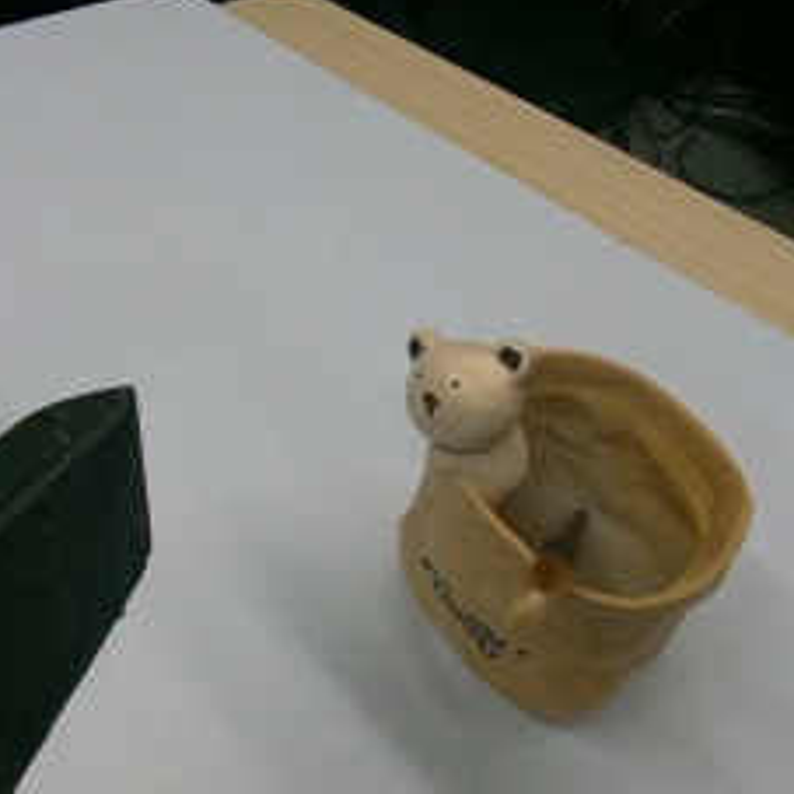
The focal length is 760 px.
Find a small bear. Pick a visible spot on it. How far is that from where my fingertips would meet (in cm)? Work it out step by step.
Where the fingertips would meet: pixel (478, 417), depth ≈ 11.2 cm
Small bear: pixel (463, 390), depth ≈ 16.6 cm
Ahead = object depth − fingertip depth = 16.6 − 11.2 = 5.4 cm
Right of the fingertips ≈ 0.1 cm
Down from the fingertips ≈ -0.3 cm
Total distance = √(ahead² + right² + down²) = √(5.4² + 0.1² + (-0.3)²) = 5.4 cm
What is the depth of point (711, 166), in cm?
164.9
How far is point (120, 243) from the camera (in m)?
0.35
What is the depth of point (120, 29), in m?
0.50
